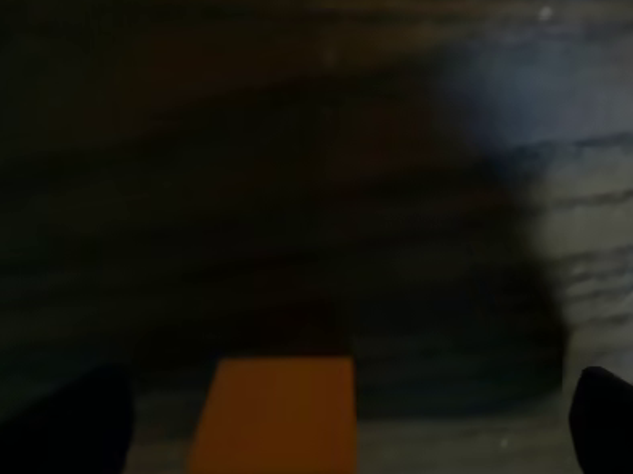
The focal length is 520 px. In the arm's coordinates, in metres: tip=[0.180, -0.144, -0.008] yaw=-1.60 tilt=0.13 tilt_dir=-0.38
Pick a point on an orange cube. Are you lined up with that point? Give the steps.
Orange cube: at (272, 428)
Spot straight below the gripper: (347, 389)
Gap right in the image ~ -0.012 m
Gap up in the image ~ 0.006 m (measured in the arm's xy plane; from this camera angle, the point appears below the landing spot)
Image right, in the arm's axes = (cos(yaw), sin(yaw)) = (cos(-1.60), sin(-1.60)) = (-0.029, -1.000)
Image up, in the arm's axes = (-sin(yaw), cos(yaw)) = (1.000, -0.029)
Move = gap right * image right + gap up * image up = -0.012 * (-0.029, -1.000) + 0.006 * (1.000, -0.029) = (0.006, 0.012) m
Target = tip + move = (0.180, -0.144) + (0.006, 0.012) = (0.186, -0.132) m
Length of the move = sqrt(0.006**2 + 0.012**2) = 0.013 m
Lined up (within 0.02 m)? 0.013 < 0.02, so yes
